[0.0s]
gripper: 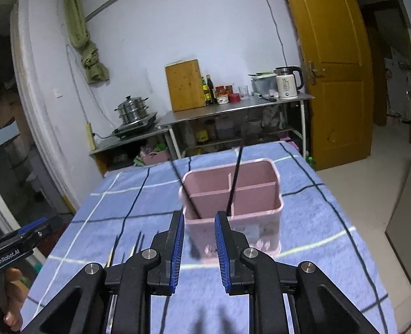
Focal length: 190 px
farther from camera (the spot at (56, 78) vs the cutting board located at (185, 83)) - the cutting board located at (185, 83)
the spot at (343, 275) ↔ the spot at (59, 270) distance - 604 millimeters
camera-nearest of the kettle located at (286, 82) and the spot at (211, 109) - the kettle located at (286, 82)
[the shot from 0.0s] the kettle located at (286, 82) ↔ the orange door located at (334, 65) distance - 543 millimeters
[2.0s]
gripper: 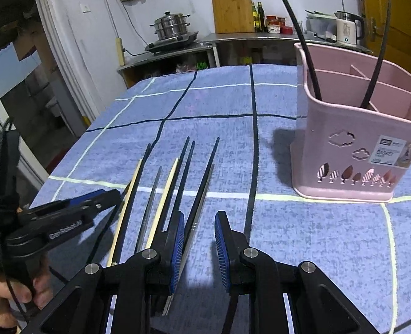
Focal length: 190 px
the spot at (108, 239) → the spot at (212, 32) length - 1648 millimeters
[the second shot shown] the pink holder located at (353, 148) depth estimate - 127 millimeters
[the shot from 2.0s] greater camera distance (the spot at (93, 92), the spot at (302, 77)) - the spot at (93, 92)
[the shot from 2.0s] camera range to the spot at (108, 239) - 188 millimeters
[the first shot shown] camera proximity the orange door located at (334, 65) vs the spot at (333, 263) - the spot at (333, 263)
